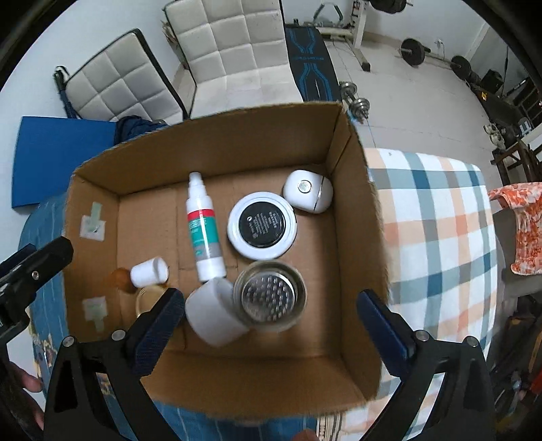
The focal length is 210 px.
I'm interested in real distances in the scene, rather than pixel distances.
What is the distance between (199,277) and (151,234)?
4.13 inches

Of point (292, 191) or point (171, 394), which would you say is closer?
point (171, 394)

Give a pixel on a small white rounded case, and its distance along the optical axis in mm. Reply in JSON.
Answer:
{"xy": [307, 190], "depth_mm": 217}

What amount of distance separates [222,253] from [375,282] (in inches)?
6.74

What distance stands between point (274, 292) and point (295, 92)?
0.706 m

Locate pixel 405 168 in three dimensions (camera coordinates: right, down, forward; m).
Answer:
(0.189, -0.086, 0.235)

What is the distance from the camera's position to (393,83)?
3.492 feet

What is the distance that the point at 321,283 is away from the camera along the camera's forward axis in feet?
0.739

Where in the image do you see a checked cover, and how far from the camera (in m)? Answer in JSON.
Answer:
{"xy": [434, 231], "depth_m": 0.217}

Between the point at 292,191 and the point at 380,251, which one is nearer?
the point at 380,251

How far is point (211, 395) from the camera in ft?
0.461

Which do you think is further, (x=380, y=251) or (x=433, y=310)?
(x=433, y=310)

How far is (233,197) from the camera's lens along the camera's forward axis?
0.251 meters

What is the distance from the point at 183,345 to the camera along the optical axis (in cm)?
23.0

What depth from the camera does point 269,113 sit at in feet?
0.519

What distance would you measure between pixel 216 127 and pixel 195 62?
2.367 feet

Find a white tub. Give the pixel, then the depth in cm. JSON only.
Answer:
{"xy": [213, 312], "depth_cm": 17.3}

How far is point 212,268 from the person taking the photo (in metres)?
0.218

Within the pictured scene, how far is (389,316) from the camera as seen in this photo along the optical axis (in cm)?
7.6

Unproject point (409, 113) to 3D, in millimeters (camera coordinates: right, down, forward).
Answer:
(947, -792, 1013)

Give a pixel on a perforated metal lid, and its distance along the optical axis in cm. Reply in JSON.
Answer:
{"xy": [271, 299], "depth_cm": 17.6}

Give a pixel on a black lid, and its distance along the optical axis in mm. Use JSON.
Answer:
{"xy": [263, 226], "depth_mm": 214}
